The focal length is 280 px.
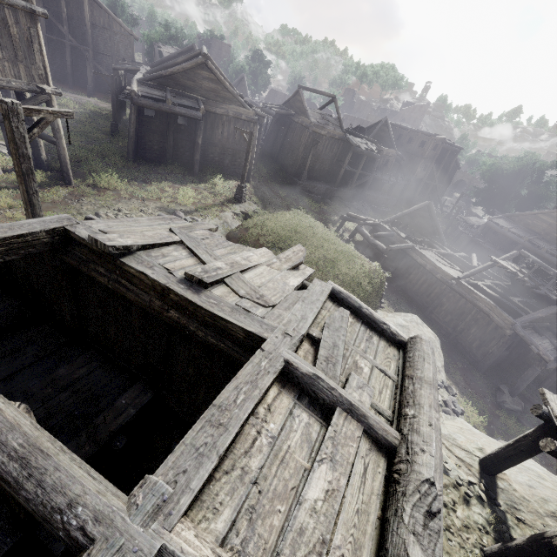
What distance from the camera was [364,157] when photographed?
33.7 meters

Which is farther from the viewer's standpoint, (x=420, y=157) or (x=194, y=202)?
(x=420, y=157)

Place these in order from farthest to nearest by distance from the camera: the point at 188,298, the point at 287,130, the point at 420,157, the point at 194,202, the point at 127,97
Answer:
the point at 420,157
the point at 287,130
the point at 127,97
the point at 194,202
the point at 188,298

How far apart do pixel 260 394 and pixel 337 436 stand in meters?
1.05

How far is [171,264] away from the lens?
4.89 meters

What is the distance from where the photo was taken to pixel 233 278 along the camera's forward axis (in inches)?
198

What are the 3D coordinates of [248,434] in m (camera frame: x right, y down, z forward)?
(-0.32, 1.67, 2.97)

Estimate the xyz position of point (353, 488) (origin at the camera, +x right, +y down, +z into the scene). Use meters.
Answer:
(0.81, 2.25, 2.98)

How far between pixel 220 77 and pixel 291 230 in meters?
13.7

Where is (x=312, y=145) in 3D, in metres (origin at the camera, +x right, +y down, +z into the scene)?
(3.69, -14.62, 30.69)

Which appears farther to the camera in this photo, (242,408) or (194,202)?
(194,202)

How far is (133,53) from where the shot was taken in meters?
39.3

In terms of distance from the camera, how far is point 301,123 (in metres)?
32.2

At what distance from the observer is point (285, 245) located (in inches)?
644

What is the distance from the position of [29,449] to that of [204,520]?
1532 millimetres

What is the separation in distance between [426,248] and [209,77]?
2251cm

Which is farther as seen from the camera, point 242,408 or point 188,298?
point 188,298

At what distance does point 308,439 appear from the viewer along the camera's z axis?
3240 millimetres

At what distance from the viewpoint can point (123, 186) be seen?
16938 millimetres

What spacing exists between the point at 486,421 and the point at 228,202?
2042cm

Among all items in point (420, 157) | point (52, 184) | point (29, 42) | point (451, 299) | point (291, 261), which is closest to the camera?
point (291, 261)

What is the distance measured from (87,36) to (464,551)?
54.4 m

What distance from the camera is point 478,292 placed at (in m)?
19.0
